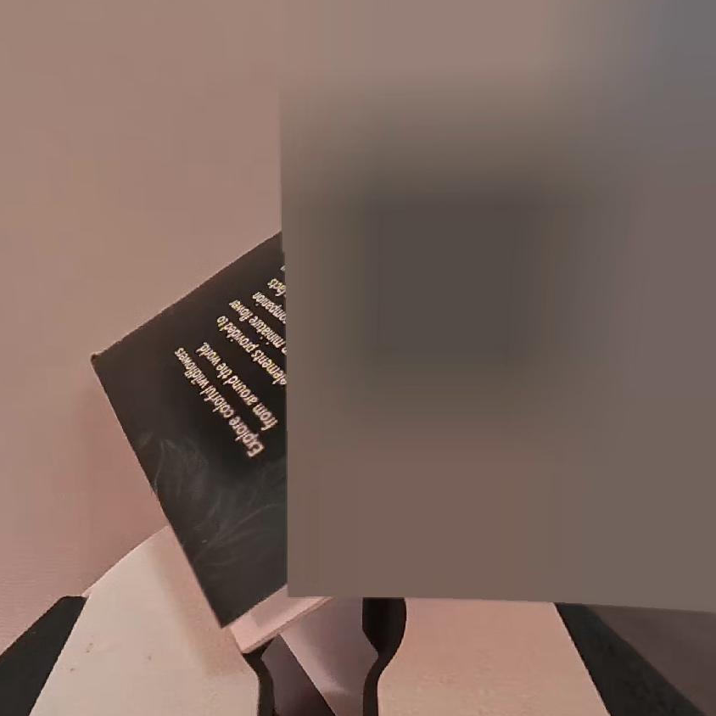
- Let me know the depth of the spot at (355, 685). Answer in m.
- 0.126 meters or so.
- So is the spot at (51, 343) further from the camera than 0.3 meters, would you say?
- no
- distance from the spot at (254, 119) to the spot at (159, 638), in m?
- Roughly 0.144 meters in a straight line.
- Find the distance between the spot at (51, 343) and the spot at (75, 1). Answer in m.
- 0.100 meters or so.
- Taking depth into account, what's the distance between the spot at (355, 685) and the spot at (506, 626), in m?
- Somewhere around 0.056 meters.
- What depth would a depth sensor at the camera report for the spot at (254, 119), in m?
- 0.191 meters from the camera.
